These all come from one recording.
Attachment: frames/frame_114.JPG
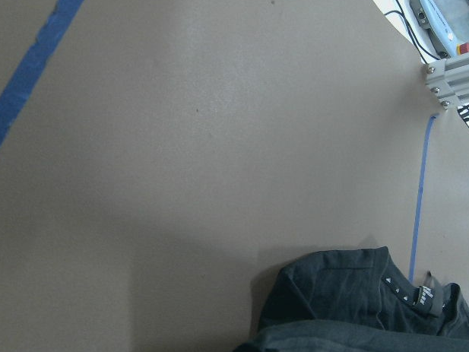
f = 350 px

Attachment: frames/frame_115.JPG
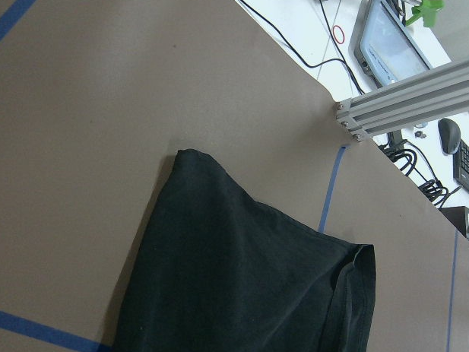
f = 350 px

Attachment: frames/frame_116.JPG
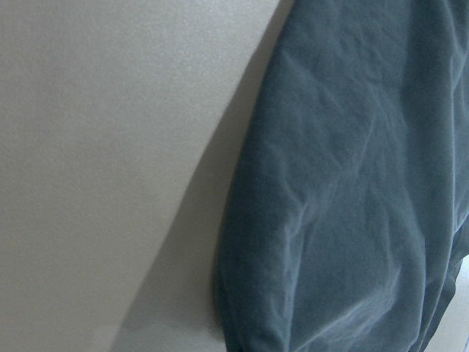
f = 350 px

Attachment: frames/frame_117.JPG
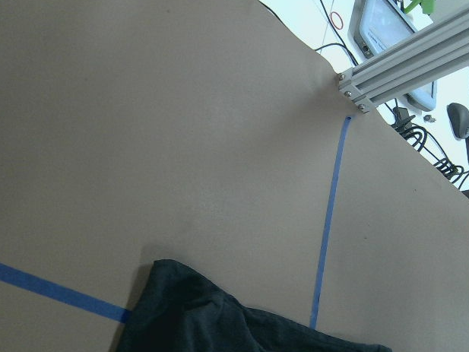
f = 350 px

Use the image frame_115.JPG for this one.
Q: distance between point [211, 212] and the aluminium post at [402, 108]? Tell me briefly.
0.291 meters or so.
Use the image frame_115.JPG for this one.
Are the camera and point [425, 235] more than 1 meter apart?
no
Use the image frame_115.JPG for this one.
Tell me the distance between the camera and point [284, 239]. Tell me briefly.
0.416 meters from the camera.
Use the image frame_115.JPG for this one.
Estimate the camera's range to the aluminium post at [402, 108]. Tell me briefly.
Estimated at 0.457 meters.
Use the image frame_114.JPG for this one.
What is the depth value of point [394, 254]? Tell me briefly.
Around 0.373 meters.
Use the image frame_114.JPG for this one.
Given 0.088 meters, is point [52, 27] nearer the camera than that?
no
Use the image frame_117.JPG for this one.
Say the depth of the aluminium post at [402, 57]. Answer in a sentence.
It's roughly 0.433 meters from the lens.
